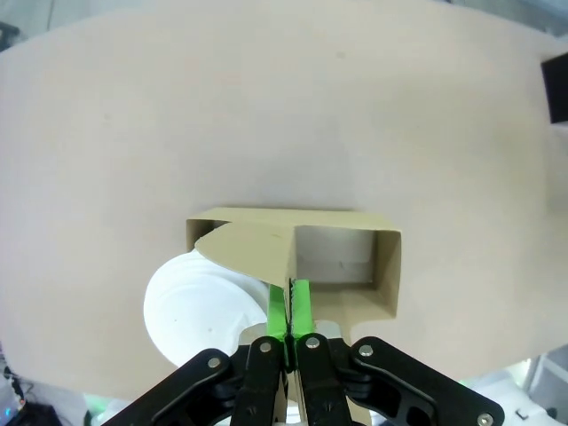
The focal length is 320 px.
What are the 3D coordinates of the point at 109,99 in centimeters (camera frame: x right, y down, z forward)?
(-23.7, -16.1, 37.4)

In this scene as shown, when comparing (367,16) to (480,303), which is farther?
(480,303)

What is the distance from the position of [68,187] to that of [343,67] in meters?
0.411

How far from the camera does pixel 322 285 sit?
15.66 inches

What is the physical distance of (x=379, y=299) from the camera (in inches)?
13.74

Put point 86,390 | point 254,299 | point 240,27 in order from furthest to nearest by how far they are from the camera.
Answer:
point 86,390
point 240,27
point 254,299

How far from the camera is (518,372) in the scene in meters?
0.544

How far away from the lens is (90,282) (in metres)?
0.397

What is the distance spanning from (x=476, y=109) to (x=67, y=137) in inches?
23.35

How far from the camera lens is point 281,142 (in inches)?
15.38

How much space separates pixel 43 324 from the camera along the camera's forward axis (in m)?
0.400

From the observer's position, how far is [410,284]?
416 millimetres

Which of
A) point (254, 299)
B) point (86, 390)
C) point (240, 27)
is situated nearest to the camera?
point (254, 299)

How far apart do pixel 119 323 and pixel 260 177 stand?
0.951 ft

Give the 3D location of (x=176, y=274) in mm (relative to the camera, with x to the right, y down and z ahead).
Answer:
(-84, 44, 240)

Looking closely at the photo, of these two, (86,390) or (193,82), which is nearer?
(193,82)

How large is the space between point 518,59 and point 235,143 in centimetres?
48.8

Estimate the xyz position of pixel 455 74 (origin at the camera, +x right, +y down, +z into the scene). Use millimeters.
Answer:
(250, -208, 391)

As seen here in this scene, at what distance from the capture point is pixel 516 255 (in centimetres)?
42.2

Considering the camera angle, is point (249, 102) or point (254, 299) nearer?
point (254, 299)

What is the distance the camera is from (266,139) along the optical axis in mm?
390

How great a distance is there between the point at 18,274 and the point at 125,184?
26.2cm

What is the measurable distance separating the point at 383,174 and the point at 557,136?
366 millimetres
